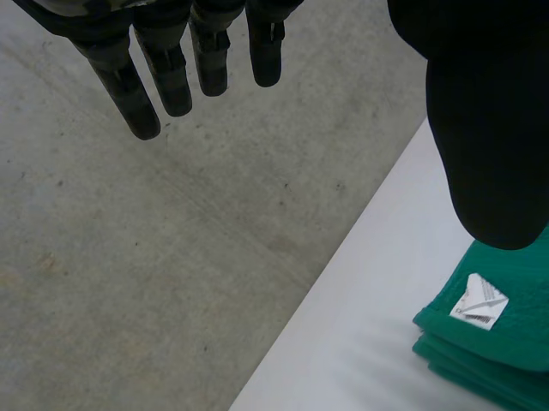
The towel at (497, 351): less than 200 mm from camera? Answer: no
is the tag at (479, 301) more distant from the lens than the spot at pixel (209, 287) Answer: no
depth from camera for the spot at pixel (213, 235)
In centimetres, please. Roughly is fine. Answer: around 65 cm
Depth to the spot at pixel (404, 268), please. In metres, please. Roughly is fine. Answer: around 0.43 m
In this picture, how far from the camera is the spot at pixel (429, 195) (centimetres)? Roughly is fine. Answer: around 51 cm
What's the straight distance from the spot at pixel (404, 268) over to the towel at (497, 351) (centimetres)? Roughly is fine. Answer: around 19 cm
